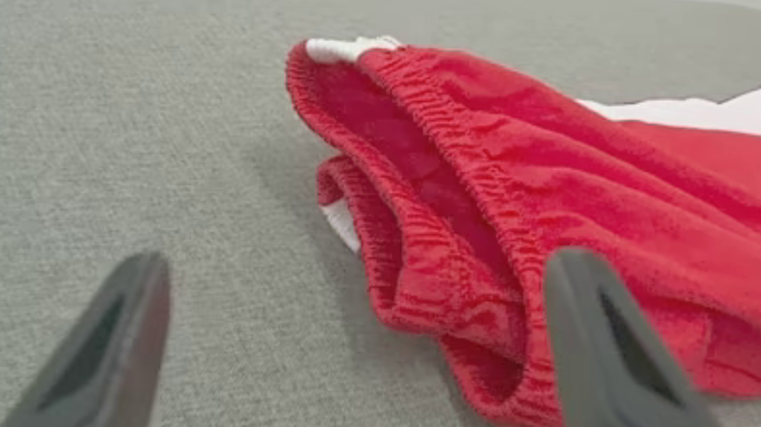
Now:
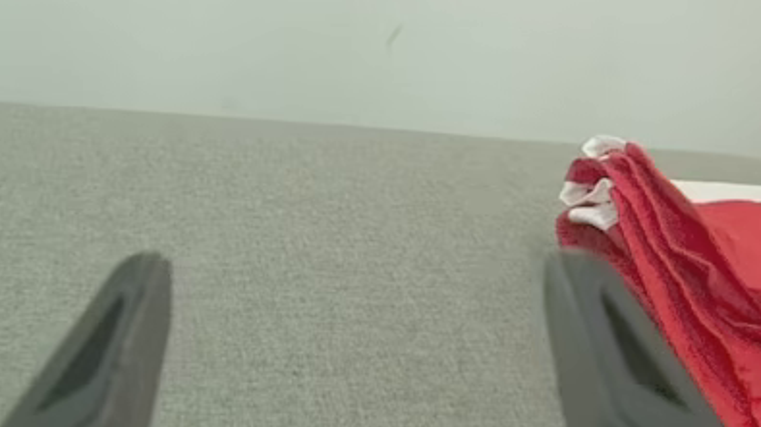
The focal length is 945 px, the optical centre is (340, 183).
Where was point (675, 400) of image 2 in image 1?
on the gripper
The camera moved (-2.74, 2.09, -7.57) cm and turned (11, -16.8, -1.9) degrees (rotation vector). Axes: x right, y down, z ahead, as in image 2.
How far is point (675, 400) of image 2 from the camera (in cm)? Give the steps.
In image 1: it moves with the camera, so can't triangulate
Depth by eye ≈ 8.4 cm
